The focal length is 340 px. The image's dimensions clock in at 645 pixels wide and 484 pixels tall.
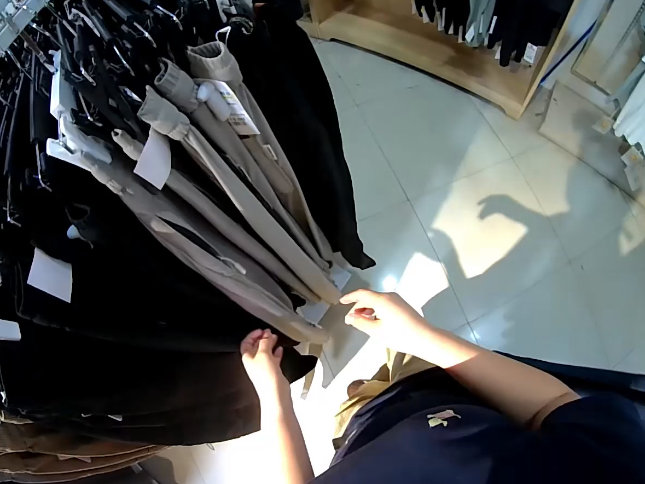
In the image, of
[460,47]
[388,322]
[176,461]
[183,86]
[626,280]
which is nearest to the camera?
[183,86]

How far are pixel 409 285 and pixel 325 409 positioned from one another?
62.8cm

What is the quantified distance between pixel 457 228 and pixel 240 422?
1.143 m

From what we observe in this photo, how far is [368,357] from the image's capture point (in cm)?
127.3

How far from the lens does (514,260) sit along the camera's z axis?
1.315m

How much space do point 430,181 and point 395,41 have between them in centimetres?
78.6

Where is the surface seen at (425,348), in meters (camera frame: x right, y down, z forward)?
(0.122, 0.128, 0.376)

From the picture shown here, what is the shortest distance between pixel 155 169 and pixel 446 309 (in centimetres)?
130.4

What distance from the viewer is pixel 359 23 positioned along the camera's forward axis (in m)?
1.548

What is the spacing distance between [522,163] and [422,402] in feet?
4.499

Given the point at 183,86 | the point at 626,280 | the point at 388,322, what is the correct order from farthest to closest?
the point at 626,280 → the point at 388,322 → the point at 183,86

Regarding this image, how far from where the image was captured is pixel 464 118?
1.433 meters

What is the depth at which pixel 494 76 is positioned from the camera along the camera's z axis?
1.398m

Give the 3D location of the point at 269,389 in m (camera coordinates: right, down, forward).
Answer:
(-0.076, 0.206, 0.436)

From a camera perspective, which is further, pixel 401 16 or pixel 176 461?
pixel 401 16

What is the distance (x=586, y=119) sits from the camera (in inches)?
47.02

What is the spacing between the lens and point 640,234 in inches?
44.80

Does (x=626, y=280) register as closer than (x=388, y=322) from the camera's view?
No

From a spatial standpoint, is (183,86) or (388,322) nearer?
(183,86)

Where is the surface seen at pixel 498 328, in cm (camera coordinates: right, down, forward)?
(73.6, 36.8, 124.5)

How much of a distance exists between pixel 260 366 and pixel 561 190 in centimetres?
155.7

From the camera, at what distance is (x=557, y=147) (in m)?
1.329

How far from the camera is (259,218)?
439mm
